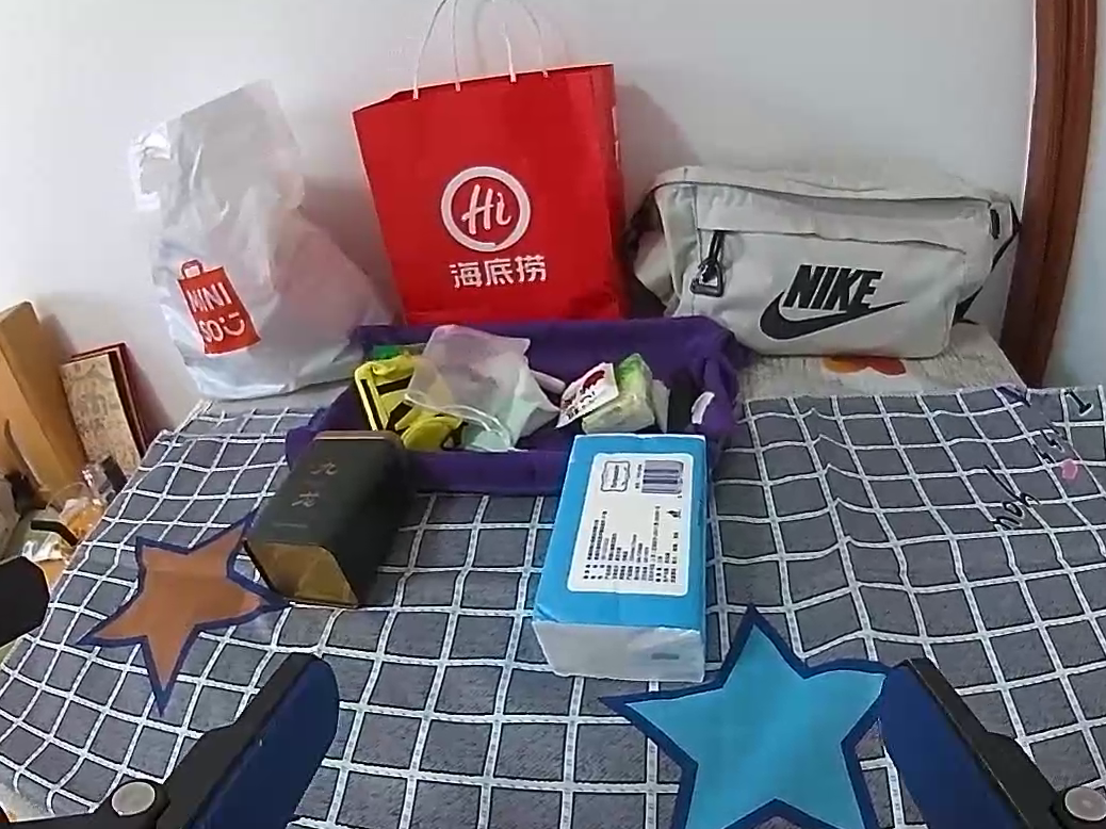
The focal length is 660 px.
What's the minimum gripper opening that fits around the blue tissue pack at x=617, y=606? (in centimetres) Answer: Around 9 centimetres across.
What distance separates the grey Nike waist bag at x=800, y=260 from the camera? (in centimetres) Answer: Around 56 centimetres.
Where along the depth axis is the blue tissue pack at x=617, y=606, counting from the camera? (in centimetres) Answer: Estimated at 34 centimetres.
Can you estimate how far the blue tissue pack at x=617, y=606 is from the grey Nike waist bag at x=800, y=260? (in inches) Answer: Estimated: 15 inches.
